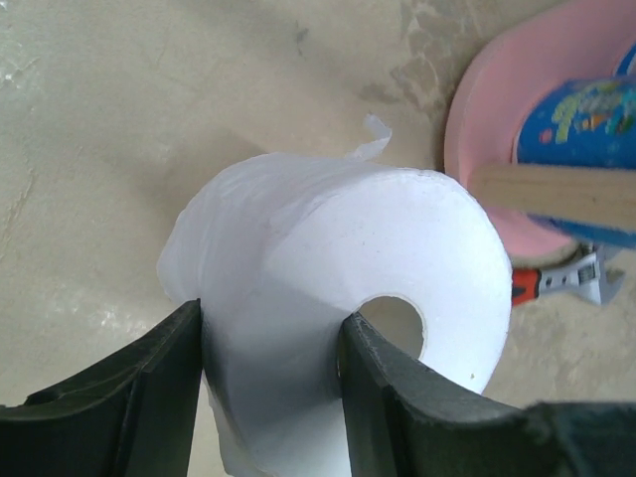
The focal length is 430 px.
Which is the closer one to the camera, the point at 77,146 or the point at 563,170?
the point at 77,146

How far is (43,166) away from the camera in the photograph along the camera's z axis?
0.726 feet

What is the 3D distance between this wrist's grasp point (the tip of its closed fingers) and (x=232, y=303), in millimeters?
34

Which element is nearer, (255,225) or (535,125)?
(255,225)

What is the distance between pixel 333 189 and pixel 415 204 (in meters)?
0.027

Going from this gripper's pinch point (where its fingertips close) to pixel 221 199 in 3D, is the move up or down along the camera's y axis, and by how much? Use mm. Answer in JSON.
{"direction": "up", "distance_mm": 41}

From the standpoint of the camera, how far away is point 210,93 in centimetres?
25.0

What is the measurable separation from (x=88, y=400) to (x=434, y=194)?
10.5cm

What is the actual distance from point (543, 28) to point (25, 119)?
1.108 ft

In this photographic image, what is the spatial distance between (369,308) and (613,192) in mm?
167

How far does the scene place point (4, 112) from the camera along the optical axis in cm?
20.9

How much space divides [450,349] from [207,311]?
0.085 meters

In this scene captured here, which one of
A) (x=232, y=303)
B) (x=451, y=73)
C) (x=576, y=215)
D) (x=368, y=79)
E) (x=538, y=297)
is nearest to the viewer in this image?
(x=232, y=303)

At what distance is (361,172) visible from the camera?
0.402 feet

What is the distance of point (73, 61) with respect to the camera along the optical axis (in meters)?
0.217

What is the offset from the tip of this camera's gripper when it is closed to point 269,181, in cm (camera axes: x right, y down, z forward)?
(-0.1, -4.5, 0.0)

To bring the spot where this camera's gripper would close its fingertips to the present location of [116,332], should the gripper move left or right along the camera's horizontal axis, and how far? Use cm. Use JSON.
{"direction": "left", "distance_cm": 10.8}

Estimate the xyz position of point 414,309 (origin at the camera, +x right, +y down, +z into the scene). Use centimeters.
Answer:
(3.1, 2.3, 14.0)

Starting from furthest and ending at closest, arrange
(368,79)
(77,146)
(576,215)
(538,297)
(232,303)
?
(538,297) > (368,79) > (576,215) > (77,146) > (232,303)

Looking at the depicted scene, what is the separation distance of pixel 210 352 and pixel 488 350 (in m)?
0.101

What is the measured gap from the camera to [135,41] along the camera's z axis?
0.748 feet

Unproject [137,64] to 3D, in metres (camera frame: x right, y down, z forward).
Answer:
(-0.100, -0.096, 0.231)

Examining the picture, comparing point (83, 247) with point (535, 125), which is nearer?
point (83, 247)

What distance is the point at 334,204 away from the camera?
116mm

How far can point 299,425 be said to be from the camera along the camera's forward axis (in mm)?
128

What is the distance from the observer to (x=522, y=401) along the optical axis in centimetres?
44.1

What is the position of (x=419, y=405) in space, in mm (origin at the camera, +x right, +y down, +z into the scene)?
(15, 25, 65)
